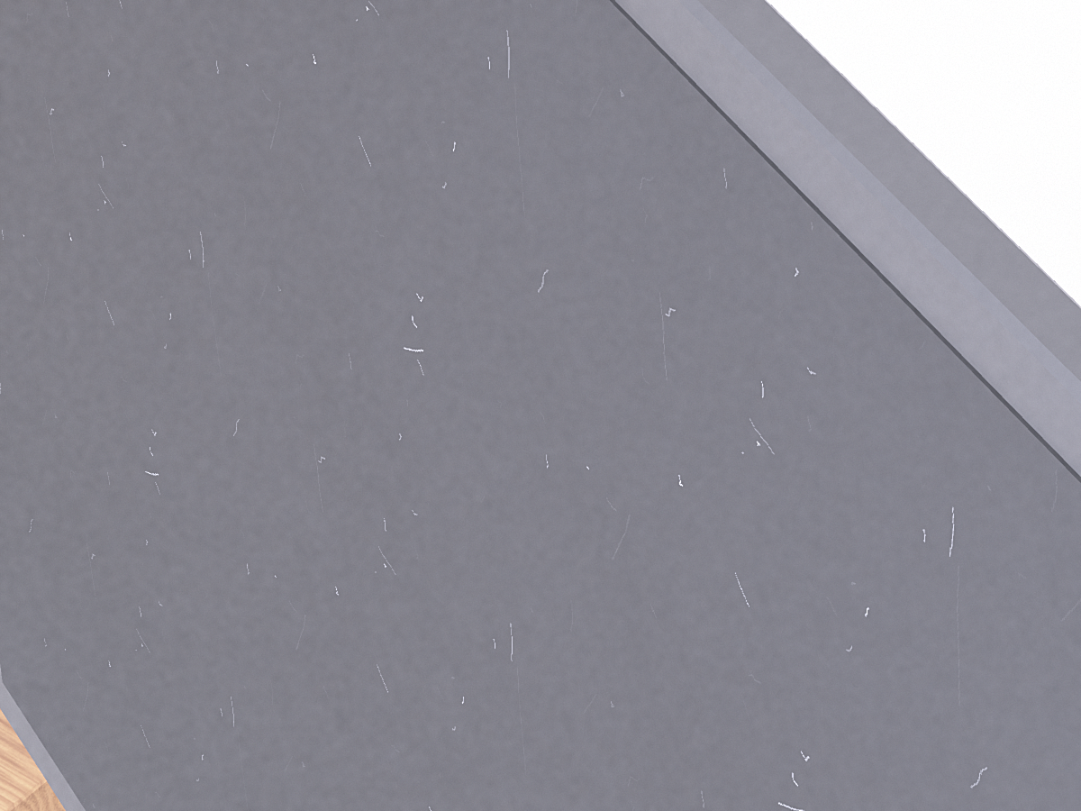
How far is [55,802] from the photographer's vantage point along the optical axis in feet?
2.814

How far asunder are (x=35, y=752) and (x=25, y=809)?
2.86 inches

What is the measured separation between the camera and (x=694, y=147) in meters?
0.440

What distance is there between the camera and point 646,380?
470 millimetres

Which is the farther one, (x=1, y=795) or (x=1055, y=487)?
(x=1, y=795)

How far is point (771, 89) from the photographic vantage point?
42.1 cm

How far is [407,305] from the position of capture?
0.530m

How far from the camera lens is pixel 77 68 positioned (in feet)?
2.038

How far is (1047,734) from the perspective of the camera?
410 mm

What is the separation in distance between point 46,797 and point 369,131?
0.359 metres

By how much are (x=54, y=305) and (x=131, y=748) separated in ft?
0.285

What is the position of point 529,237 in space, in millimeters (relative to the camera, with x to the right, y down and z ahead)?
(-1, -19, 488)

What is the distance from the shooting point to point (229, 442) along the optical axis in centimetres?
61.4

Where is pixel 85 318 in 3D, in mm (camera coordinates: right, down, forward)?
(-71, -14, 659)

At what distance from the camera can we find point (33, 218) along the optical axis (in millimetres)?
667

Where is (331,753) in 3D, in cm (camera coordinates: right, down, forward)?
(-3.1, 5.1, 61.8)

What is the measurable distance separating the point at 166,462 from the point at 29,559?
0.099 metres

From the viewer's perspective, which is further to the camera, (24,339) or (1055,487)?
(24,339)

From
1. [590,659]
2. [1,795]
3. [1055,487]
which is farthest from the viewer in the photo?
[1,795]

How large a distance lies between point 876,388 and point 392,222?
0.393ft

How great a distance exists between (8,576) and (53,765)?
4.0 centimetres

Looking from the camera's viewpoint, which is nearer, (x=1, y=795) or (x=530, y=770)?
(x=530, y=770)

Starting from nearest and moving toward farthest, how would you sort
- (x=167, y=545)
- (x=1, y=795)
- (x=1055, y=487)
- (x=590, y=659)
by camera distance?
1. (x=1055, y=487)
2. (x=590, y=659)
3. (x=167, y=545)
4. (x=1, y=795)
